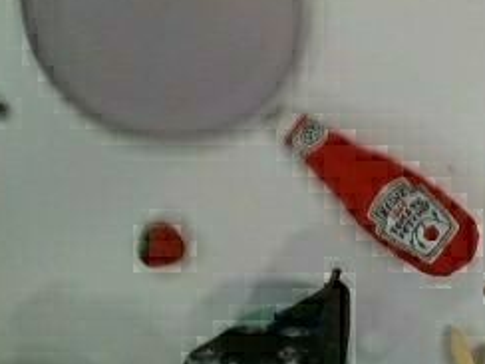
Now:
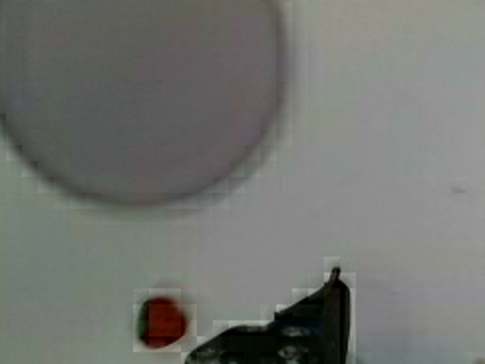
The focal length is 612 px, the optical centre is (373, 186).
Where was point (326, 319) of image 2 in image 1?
on the gripper
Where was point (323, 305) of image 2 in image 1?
on the gripper
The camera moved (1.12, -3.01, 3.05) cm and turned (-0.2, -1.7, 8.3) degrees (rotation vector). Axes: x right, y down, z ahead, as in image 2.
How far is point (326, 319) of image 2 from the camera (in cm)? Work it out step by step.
Same point in image 1: it moves with the camera, so can't triangulate
Estimated depth ≈ 12.9 cm
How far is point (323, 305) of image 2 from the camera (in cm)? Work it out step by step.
Same point in image 1: it moves with the camera, so can't triangulate
Estimated depth ≈ 13.6 cm
